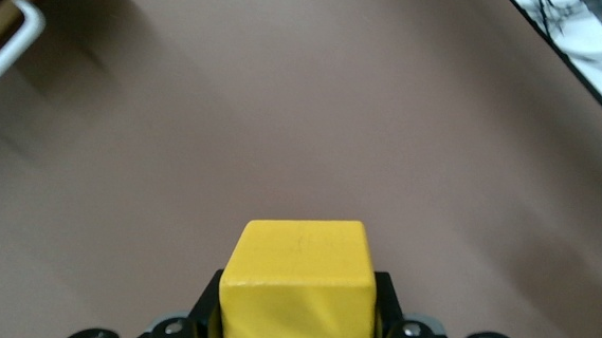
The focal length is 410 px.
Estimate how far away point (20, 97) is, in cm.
56.9
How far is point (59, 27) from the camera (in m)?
0.562
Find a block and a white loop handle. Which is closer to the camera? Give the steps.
Block: at (298, 292), depth ≈ 12.4 cm
White loop handle: at (32, 26), depth ≈ 42.1 cm
Depths: 12.4 < 42.1
Closer: block
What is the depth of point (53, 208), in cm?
58.1
